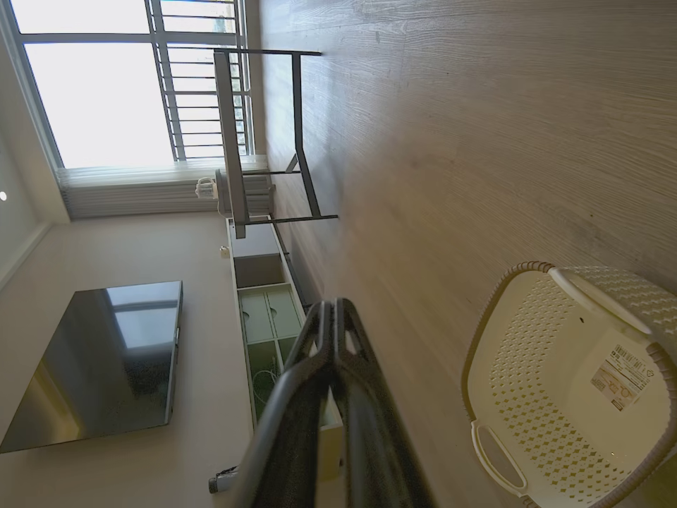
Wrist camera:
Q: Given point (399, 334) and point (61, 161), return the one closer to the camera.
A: point (399, 334)
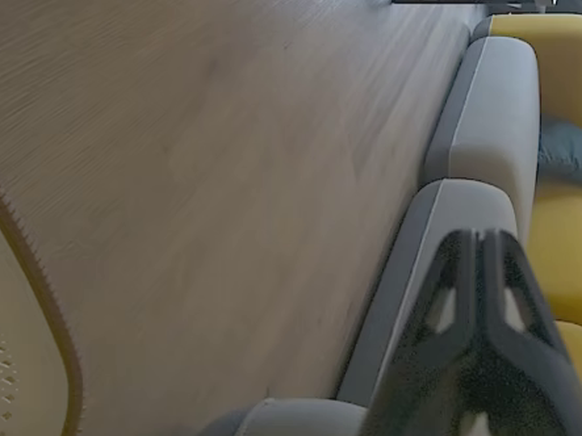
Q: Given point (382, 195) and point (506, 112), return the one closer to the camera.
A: point (382, 195)
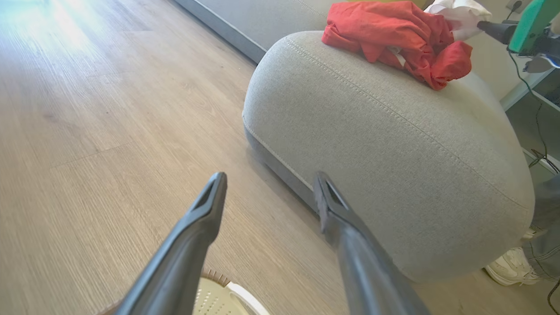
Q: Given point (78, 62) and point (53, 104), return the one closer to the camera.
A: point (53, 104)
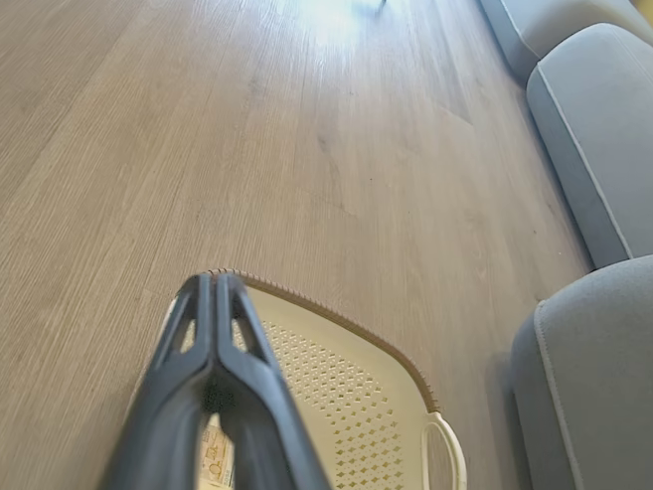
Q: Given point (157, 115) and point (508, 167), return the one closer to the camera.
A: point (157, 115)
